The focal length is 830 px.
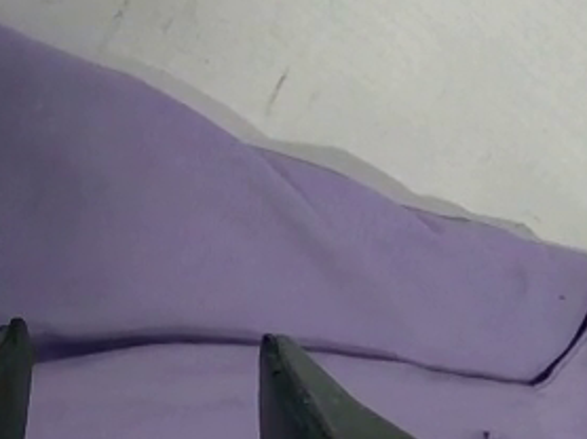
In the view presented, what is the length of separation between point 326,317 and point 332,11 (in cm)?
12.4

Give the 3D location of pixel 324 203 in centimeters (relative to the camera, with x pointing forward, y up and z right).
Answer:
(30.4, 0.5, 1.0)

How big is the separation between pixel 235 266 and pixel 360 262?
6.0cm

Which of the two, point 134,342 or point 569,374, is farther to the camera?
point 569,374

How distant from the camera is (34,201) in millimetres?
236

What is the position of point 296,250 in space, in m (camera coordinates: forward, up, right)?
(0.309, -0.012, 0.000)

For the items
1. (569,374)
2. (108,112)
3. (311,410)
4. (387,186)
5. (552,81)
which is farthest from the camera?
(569,374)

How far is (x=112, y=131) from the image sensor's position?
240mm

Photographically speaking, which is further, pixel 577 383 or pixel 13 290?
pixel 577 383

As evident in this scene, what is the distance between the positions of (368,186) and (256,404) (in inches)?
3.97

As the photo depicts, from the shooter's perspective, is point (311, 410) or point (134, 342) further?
point (134, 342)

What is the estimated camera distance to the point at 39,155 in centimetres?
23.1

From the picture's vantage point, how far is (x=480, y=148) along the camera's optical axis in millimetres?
350

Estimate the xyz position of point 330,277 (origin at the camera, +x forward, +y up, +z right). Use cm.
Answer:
(32.7, -2.3, 1.4)

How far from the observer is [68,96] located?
0.749ft

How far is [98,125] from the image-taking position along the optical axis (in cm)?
23.7

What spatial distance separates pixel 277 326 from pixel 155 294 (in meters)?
0.062

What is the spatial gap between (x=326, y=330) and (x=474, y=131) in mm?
99

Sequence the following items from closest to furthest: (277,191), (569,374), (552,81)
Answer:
(277,191)
(552,81)
(569,374)

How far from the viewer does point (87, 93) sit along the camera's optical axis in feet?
0.759

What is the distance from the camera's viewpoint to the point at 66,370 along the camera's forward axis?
27.2cm

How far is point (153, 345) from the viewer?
29.3cm
